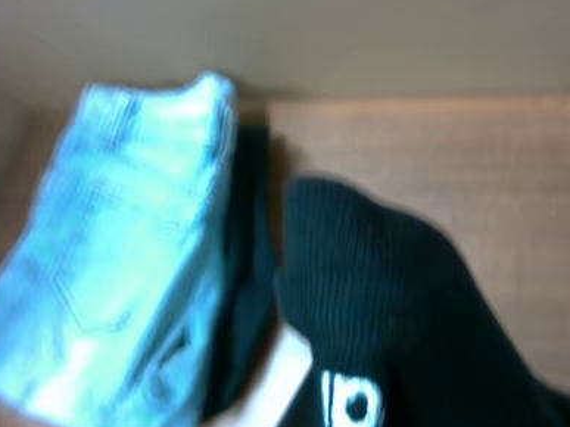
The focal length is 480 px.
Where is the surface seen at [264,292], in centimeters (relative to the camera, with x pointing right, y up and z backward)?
(-1.6, -6.5, -40.7)

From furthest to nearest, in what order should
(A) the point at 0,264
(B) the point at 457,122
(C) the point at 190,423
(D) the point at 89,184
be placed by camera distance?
1. (A) the point at 0,264
2. (D) the point at 89,184
3. (B) the point at 457,122
4. (C) the point at 190,423

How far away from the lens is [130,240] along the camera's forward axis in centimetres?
46.2

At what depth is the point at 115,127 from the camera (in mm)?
493

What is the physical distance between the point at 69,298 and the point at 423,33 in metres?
0.390

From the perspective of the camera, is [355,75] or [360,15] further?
[355,75]

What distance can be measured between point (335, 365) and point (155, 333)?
13.14 inches

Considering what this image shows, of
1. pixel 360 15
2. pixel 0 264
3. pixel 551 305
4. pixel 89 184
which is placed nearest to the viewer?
pixel 551 305

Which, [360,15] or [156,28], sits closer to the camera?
[360,15]

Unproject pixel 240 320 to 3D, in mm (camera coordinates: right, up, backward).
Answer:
(-34, -86, -400)

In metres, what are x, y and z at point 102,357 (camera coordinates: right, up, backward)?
(-0.145, -0.116, -0.414)

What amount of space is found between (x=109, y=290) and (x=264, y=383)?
16.6 cm

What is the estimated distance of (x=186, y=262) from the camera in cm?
39.9

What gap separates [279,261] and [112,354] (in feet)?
0.490

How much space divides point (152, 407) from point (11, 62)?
41.9 cm

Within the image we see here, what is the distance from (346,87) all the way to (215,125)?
135 mm

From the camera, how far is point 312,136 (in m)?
0.474

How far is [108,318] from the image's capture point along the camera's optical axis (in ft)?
1.442

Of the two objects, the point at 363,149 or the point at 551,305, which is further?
the point at 363,149

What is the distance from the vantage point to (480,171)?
1.273ft

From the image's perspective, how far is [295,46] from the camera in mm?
414

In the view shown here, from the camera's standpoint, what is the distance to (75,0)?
429 millimetres

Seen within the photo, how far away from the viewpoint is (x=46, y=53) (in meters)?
0.528
